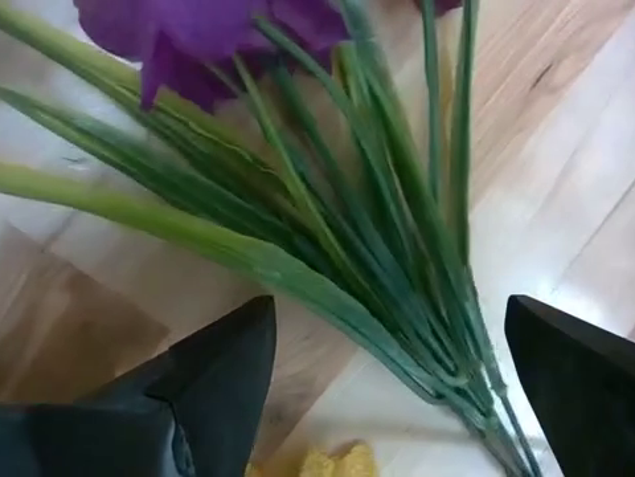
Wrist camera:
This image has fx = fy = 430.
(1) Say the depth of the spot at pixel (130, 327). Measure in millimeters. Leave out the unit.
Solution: 102
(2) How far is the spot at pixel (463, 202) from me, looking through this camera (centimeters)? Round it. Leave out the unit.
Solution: 12
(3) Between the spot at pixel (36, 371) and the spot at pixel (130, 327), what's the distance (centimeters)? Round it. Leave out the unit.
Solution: 2
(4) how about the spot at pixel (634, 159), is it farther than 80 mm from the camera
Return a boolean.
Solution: true
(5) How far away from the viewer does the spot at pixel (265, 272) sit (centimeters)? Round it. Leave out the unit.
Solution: 10
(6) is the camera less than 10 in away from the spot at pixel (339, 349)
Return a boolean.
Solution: true
